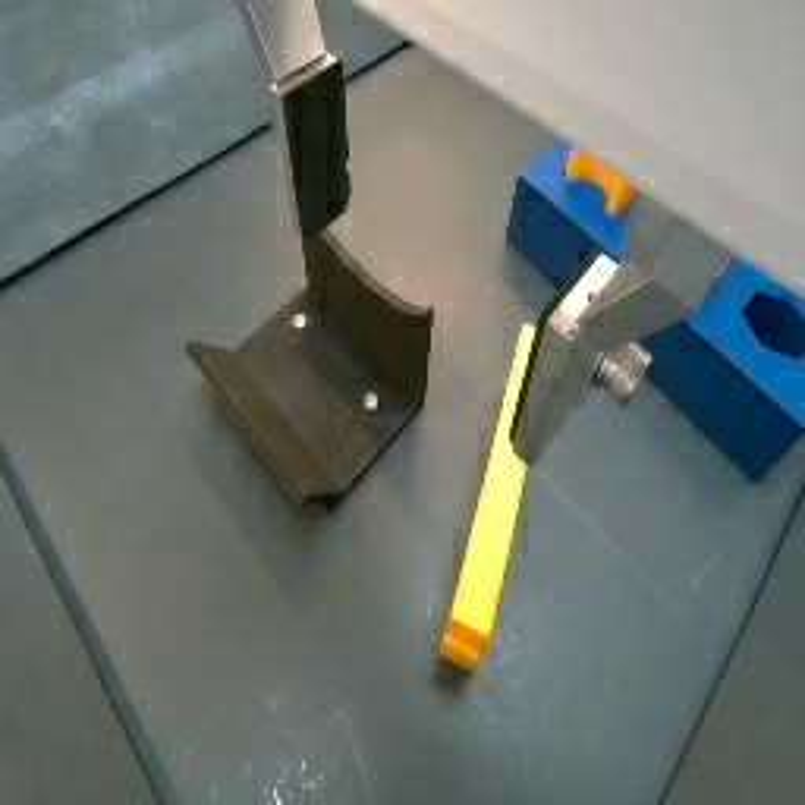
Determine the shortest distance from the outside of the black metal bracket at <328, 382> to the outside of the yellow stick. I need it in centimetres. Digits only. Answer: 5
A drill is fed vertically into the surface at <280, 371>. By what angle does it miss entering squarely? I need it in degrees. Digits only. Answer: 1
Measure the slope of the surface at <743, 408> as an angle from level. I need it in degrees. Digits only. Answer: 90
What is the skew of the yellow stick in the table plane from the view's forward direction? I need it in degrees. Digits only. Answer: 18
